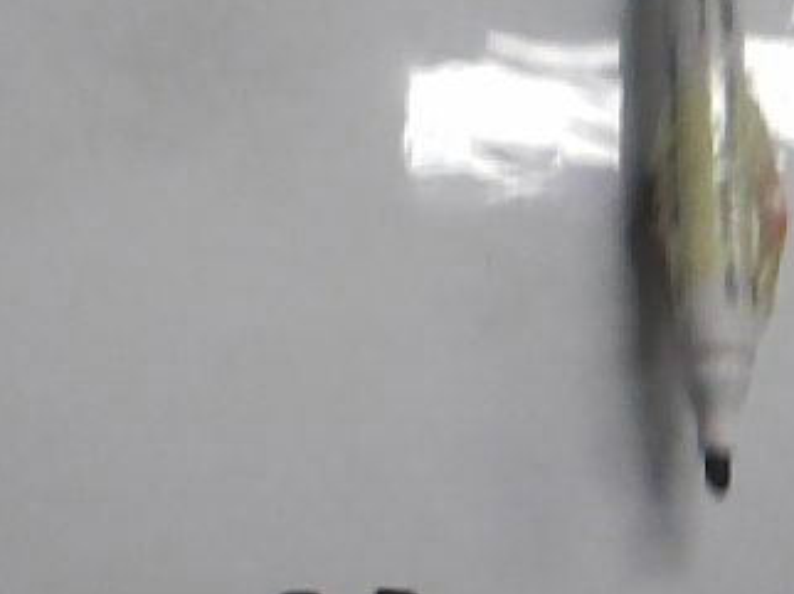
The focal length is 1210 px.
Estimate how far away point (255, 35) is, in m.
0.284
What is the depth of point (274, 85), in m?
0.281
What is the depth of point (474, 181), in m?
0.275
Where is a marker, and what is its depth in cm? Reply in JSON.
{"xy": [721, 188], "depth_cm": 24.7}
